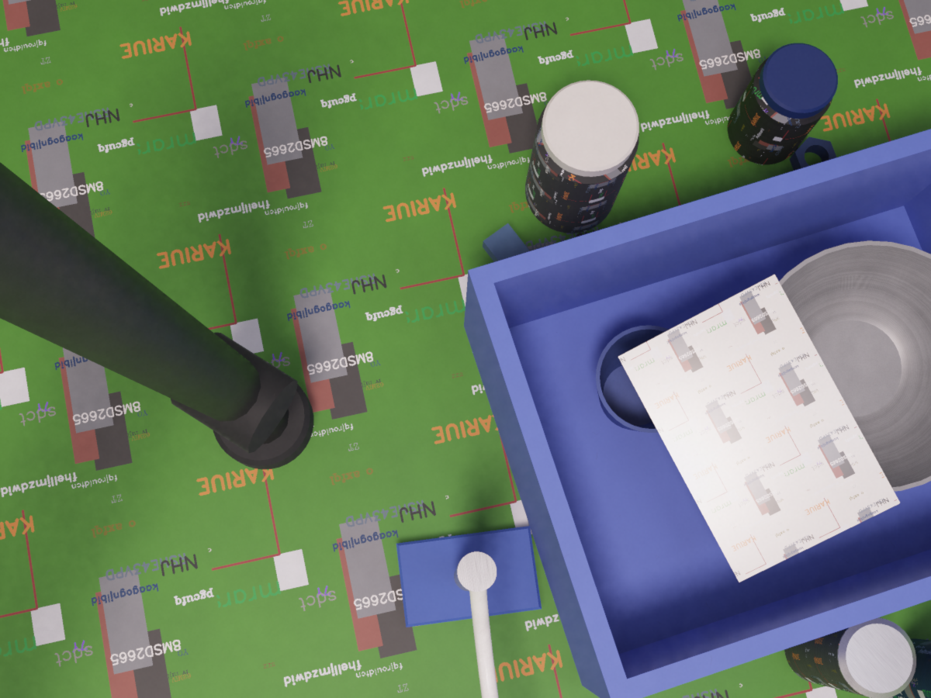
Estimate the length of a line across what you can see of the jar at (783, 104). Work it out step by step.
Real span ≈ 6.0 cm
Edge pixels: (749, 84), (815, 124)
Span in the image = √((815 - 749)² + (124 - 84)²) = 77 px
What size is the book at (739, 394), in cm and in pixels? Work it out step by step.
Real span ≈ 17.6 cm
Edge pixels: (697, 315), (819, 542)
Span in the image = √((819 - 697)² + (542 - 315)²) = 258 px
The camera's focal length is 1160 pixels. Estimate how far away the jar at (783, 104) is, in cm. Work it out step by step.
Depth = focal length · real span / span in the image = 1160 · 6.0 / 77 = 90.4 cm
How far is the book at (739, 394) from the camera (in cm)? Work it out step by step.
Depth = focal length · real span / span in the image = 1160 · 17.6 / 258 = 79.1 cm
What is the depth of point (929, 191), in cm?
93.2
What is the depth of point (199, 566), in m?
0.91
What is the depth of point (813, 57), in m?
0.89
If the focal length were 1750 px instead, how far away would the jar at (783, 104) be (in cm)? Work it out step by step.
Depth = focal length · real span / span in the image = 1750 · 6.0 / 77 = 136.4 cm
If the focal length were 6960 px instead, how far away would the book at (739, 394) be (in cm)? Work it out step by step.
Depth = focal length · real span / span in the image = 6960 · 17.6 / 258 = 474.8 cm
